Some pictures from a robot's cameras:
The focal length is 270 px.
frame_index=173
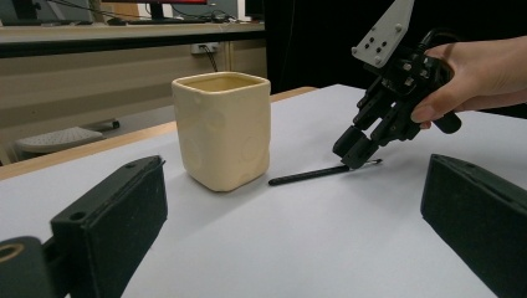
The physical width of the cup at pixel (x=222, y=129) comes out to 9.6 centimeters.
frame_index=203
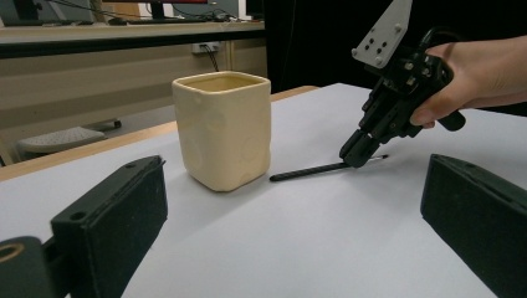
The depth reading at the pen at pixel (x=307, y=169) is 31.7 centimeters.
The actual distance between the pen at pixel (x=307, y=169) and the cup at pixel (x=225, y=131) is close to 11.8 centimeters.
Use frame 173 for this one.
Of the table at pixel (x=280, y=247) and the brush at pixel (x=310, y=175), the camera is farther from the brush.
